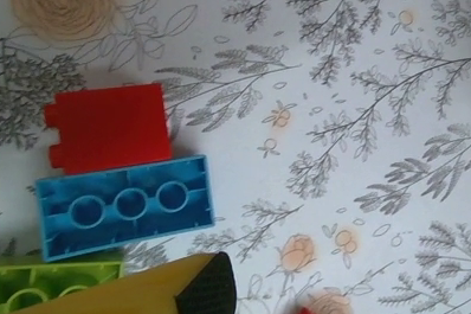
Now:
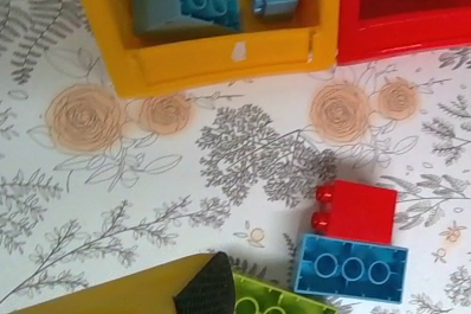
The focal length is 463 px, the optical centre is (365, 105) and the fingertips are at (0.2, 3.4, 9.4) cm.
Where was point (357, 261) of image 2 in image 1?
[134, 192]
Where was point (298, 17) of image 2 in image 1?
out of view
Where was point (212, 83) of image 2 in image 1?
out of view
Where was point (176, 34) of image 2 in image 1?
out of view
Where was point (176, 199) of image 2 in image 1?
out of view
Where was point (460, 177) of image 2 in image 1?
[273, 43]
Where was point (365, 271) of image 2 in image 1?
[150, 202]
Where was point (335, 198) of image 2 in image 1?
[63, 119]
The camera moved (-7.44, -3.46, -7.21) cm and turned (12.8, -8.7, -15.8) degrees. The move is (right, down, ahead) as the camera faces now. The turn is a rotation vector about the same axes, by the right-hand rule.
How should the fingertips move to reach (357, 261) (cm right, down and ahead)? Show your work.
In image 1: (134, 192)
Lens distortion: small
Corrected for the turn = (134, 192) rotated by (-12.8, 8.7, 15.8) degrees = (178, 237)
Shift in x = 178 − 357 = -179 px
Pixels from centre = 178 − 365 = -187 px
Depth = (focal length × move right − pixels from centre × move ahead) ÷ shift = (463 × (-7.44) − (-187) × (-7.21)) ÷ (-179) = (-3444.72 − 1348.27) ÷ (-179) = -4792.99 ÷ (-179) = 26.8 cm
Right of the camera = (x − centre x) × depth ÷ focal length = (357 − 365) × 26.8 ÷ 463 = -0.5 cm
Down from the camera = (y − centre y) × depth ÷ focal length = (261 − 105) × 26.8 ÷ 463 = 9.0 cm
From the fingertips = (right, down, depth) − fingertips = (-0.5, 9.0, 26.8) − (0.2, 3.4, 9.4) = (-0.7, 5.6, 17.4) cm
Between the fingers? no
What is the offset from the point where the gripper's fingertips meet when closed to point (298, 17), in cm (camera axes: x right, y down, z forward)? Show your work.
In image 1: out of view, so can't triangulate
Depth by eye ≈ 28.2 cm
Right of the camera = (x − centre x) × depth ÷ focal length = (298 − 365) × 28.2 ÷ 463 = -4.1 cm
Down from the camera = (y − centre y) × depth ÷ focal length = (17 − 105) × 28.2 ÷ 463 = -5.4 cm
From the fingertips = (right, down, depth) − fingertips = (-4.1, -5.4, 28.2) − (0.2, 3.4, 9.4) = (-4.3, -8.8, 18.8) cm
Between the fingers? no
